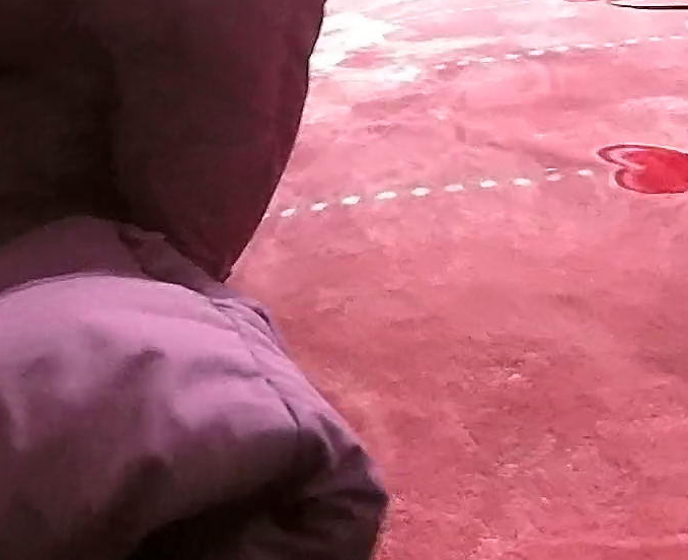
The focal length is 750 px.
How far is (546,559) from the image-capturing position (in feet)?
0.527

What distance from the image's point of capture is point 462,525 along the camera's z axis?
0.580 ft

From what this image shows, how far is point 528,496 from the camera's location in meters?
0.178

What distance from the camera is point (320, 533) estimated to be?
0.085m

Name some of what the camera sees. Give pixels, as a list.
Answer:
- coat [24, 433]

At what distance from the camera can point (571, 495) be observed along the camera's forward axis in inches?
6.88
